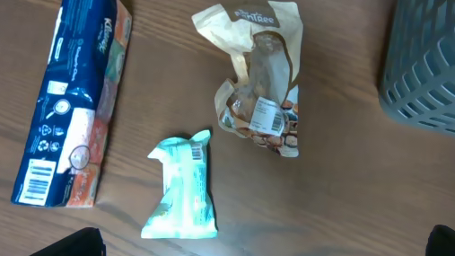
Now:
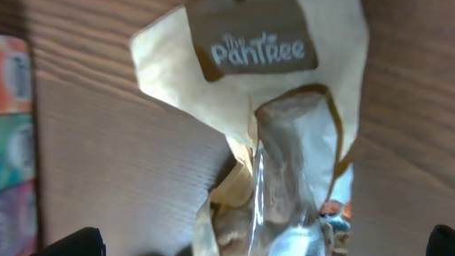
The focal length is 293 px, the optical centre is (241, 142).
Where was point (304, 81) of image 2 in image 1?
[274, 30]
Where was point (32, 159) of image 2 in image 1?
[121, 72]
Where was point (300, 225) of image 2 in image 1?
[271, 101]
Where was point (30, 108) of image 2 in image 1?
[126, 47]
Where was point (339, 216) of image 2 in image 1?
[291, 110]
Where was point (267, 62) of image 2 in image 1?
[258, 21]
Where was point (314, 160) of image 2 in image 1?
[278, 78]
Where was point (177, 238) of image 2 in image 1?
[198, 123]
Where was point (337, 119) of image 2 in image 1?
[289, 61]
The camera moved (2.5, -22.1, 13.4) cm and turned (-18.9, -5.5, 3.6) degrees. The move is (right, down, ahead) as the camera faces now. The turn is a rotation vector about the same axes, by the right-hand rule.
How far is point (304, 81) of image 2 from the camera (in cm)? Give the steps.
Match in image 1: (274, 30)
Lens distortion: small
With the camera's turn undone = (274, 30) rotated by (18.9, 5.5, -3.6) degrees = (301, -109)
Parallax in y = -109 − 81 = -190 px
Pixels from centre = -109 − 142 = -251 px
Depth = (focal length × move down − pixels from centre × move ahead) / parallax = (293 × (-22.1) − (-251) × 13.4) / (-190) = (-6475.3 − (-3363.4)) / (-190) = -3111.9 / (-190) = 16.4 cm
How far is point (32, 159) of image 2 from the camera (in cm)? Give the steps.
Match in image 1: (121, 72)
Lens distortion: small
With the camera's turn undone = (121, 72) rotated by (18.9, 5.5, -3.6) degrees = (131, -30)
Parallax in y = -30 − 159 = -189 px
Pixels from centre = -30 − 142 = -172 px
Depth = (focal length × move down − pixels from centre × move ahead) / parallax = (293 × (-22.1) − (-172) × 13.4) / (-189) = (-6475.3 − (-2304.8)) / (-189) = -4170.5 / (-189) = 22.1 cm
